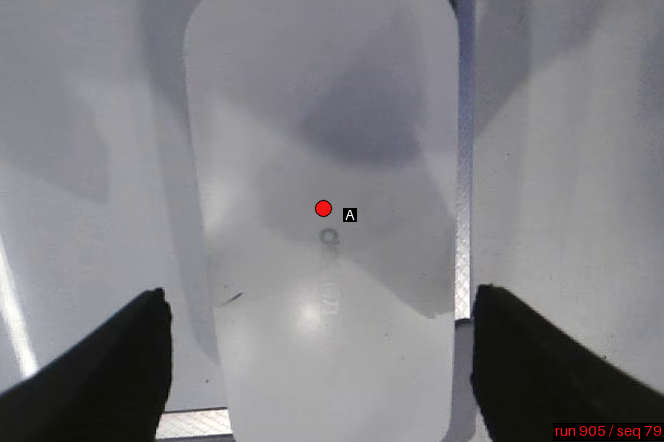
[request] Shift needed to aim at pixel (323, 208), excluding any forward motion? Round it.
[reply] 0 cm to the right and 2 cm up, then it's aligned.
